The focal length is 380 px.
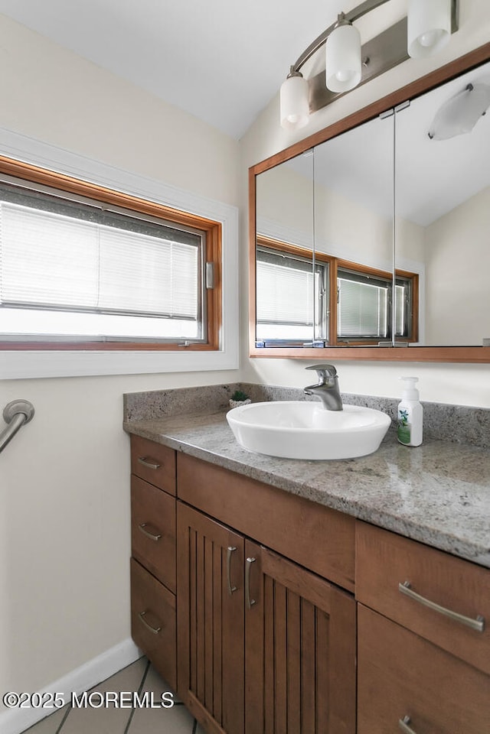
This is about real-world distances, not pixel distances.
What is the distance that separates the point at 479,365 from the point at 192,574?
101 centimetres

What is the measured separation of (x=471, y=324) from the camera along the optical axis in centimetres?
101

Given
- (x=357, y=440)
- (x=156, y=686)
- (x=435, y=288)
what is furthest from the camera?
(x=156, y=686)

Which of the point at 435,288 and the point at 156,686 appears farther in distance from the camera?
the point at 156,686

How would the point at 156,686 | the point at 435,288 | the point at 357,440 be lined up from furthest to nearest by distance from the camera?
the point at 156,686 > the point at 435,288 > the point at 357,440

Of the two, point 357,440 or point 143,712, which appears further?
point 143,712

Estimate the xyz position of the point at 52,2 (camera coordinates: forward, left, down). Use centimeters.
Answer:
(111, 57, -108)

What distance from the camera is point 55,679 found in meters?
1.22

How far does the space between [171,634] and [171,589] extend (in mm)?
148

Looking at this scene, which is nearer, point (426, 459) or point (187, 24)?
point (426, 459)

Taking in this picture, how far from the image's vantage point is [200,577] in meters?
1.07

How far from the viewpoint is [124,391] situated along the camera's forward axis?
1.38 metres

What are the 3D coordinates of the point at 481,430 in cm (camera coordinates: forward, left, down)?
(102, -64, 17)

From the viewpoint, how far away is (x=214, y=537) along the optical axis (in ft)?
3.30

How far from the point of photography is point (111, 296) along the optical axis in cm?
140

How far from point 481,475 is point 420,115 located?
998 mm

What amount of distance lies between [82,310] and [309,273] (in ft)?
2.75

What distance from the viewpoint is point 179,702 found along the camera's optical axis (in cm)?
124

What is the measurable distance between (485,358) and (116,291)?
1219 mm

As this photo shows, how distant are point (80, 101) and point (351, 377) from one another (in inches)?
51.5

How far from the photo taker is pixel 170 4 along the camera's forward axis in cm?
117

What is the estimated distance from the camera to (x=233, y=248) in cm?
171

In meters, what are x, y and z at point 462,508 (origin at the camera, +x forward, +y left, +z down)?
(0.64, -0.37, 0.24)
